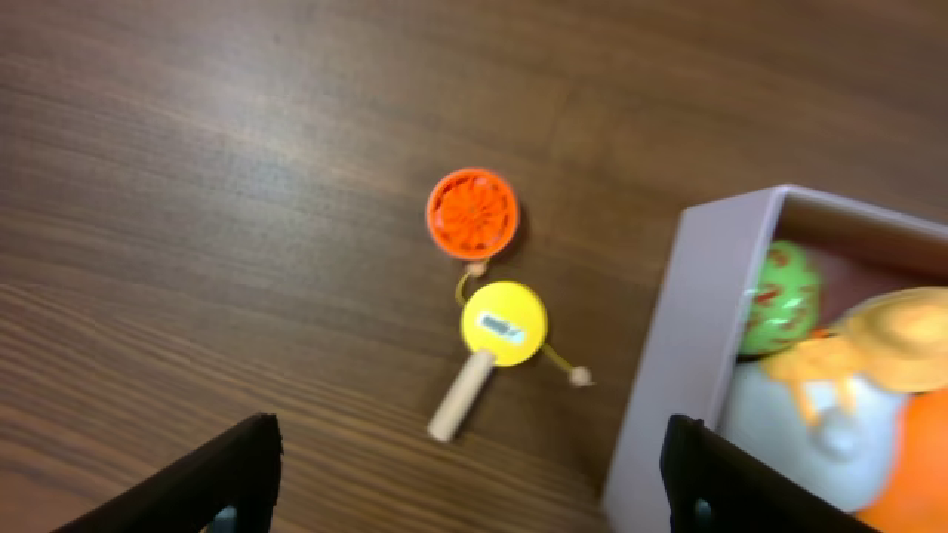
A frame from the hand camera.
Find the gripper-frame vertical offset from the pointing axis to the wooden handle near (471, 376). down: 0.109 metres
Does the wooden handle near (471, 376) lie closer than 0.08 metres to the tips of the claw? no
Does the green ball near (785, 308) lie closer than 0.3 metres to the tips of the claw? yes
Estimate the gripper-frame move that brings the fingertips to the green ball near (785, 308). right: 0.152 metres / down: 0.049 metres / forward: 0.131 metres
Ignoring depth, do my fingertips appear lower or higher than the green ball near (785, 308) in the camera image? lower
